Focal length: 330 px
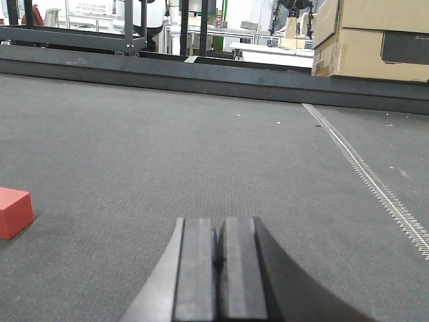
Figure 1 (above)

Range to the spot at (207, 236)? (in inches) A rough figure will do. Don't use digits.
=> Four inches
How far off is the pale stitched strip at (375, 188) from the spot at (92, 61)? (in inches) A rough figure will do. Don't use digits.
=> Thirty-one inches
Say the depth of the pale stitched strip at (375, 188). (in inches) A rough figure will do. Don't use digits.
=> Nineteen inches
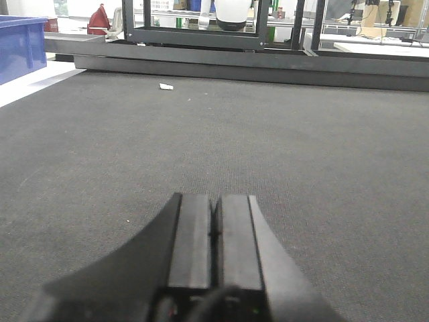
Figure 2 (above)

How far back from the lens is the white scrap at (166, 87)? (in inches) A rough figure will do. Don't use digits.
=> Thirty-three inches
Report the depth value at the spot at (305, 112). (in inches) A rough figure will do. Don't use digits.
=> Twenty-nine inches
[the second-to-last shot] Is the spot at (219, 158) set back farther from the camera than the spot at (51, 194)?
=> Yes
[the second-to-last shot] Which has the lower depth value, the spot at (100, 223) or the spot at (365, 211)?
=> The spot at (100, 223)
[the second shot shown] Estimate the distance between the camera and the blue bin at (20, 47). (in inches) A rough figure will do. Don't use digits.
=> Thirty-four inches
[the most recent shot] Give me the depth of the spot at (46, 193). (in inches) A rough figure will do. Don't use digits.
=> Fifteen inches
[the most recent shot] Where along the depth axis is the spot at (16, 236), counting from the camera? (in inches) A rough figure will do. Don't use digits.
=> Twelve inches
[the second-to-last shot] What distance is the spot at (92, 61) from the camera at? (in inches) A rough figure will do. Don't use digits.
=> Thirty-seven inches
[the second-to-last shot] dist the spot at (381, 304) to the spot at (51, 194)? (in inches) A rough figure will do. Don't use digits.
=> Fifteen inches
